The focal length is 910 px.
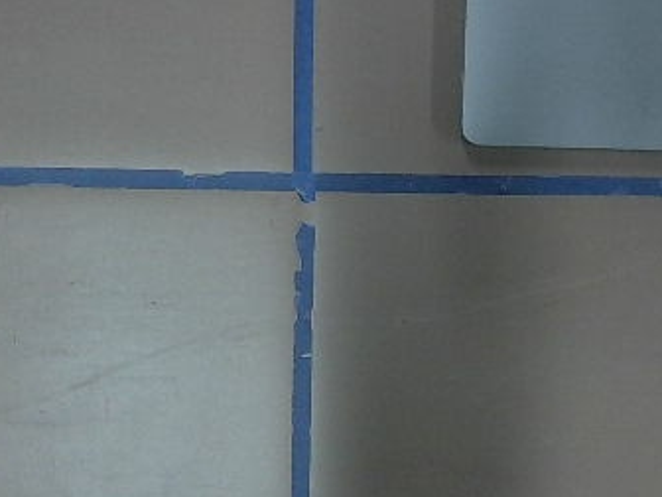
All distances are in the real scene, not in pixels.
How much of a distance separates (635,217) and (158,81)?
0.845 feet

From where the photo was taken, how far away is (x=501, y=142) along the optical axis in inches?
18.35

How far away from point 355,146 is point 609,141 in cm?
12.9

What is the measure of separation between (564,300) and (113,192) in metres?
0.24

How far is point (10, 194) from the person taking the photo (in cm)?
47.5

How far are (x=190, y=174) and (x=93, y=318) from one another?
0.299 feet

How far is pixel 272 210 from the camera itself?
18.77 inches

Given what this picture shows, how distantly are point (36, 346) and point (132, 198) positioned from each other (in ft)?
0.31

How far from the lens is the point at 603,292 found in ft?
1.58

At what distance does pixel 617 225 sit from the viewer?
479mm

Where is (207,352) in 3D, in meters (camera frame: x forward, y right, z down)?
(0.481, -0.065, 0.055)

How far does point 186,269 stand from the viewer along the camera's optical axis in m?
0.48

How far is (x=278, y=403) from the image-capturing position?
1.583ft

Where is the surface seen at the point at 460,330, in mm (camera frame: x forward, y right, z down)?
(481, 68, 43)

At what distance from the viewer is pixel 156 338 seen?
0.48 meters

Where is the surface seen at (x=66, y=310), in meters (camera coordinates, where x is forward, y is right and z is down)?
(0.479, -0.139, 0.033)

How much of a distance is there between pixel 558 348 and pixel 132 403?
22.7cm

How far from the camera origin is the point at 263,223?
18.78 inches
